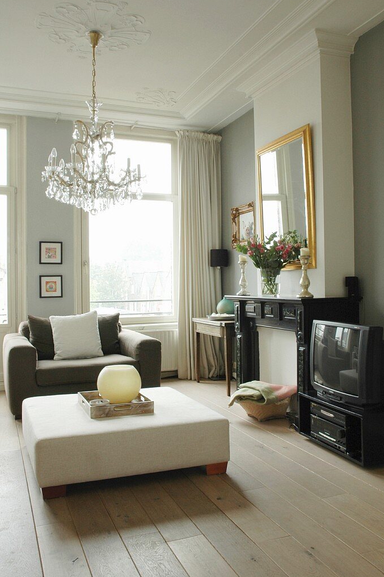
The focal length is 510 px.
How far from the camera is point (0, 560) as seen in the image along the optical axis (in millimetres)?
2031

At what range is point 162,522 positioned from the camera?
2.33 meters

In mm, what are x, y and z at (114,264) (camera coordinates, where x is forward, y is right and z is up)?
(5872, -888, 276)

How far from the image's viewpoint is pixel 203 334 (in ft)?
19.2

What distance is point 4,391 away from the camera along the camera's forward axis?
539 centimetres

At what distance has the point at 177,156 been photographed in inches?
240

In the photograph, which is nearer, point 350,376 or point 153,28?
point 350,376

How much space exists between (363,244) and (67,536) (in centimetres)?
278

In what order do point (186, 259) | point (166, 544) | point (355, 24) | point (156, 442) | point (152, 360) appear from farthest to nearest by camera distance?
1. point (186, 259)
2. point (152, 360)
3. point (355, 24)
4. point (156, 442)
5. point (166, 544)

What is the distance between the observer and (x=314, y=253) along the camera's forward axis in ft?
12.9

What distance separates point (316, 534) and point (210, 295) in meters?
4.02

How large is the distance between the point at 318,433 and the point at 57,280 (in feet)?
10.8

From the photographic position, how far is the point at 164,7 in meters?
3.49

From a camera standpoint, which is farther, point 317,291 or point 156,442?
point 317,291

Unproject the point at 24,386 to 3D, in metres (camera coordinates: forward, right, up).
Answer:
(4.18, -1.36, -0.80)

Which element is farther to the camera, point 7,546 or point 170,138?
point 170,138

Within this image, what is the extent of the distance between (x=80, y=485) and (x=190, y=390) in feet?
8.42

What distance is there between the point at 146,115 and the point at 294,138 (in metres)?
2.10

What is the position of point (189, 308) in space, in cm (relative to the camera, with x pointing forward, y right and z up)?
(596, -3, -23)

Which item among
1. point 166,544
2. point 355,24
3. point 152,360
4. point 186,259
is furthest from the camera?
point 186,259

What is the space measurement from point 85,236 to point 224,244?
1.62 metres

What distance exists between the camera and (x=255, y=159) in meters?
4.88

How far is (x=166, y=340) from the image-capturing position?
6.02 m
